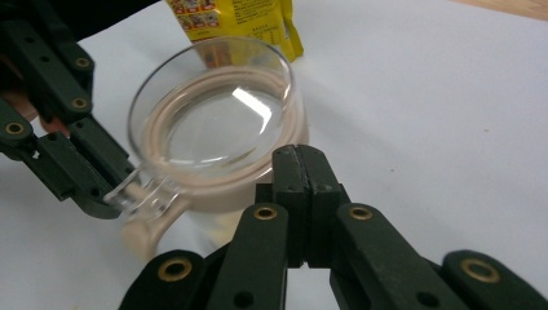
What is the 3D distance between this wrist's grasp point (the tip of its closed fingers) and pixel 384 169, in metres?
0.116

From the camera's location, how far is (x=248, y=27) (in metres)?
0.253

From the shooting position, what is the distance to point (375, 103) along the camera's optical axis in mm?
244

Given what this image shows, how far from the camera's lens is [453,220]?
0.173 m

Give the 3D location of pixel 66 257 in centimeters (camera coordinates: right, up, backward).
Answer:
(-15.2, -7.6, -20.5)

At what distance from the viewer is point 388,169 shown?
203mm

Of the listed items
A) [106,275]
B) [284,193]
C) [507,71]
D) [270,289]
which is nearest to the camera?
[270,289]

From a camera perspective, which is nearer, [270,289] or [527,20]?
[270,289]

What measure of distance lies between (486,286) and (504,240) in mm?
148

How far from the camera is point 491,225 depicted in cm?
16.8

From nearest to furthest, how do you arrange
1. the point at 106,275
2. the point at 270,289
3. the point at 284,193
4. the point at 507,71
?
the point at 270,289 < the point at 284,193 < the point at 106,275 < the point at 507,71

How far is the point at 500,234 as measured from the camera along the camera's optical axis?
0.537 feet

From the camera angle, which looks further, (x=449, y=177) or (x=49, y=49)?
(x=449, y=177)

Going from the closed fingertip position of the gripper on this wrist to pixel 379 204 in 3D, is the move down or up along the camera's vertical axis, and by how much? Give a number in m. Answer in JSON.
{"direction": "down", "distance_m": 0.027}

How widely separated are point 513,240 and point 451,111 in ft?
0.348

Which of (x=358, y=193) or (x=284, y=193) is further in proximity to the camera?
(x=358, y=193)

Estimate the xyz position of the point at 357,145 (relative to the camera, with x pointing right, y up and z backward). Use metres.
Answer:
(0.066, 0.007, -0.220)

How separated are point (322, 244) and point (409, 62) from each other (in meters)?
0.251

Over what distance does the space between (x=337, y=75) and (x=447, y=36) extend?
12.1 centimetres

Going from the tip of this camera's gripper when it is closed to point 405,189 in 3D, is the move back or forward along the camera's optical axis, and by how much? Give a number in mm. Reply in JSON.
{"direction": "forward", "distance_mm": 79}

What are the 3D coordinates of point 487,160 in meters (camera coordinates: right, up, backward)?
(0.148, -0.004, -0.193)

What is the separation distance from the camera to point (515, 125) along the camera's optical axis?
206 mm

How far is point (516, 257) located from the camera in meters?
0.155

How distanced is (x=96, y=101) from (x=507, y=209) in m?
0.383

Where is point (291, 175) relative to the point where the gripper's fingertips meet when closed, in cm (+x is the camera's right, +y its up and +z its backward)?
(-0.3, 0.0, 2.6)

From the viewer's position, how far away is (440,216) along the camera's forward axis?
176mm

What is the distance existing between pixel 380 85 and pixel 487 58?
3.95 inches
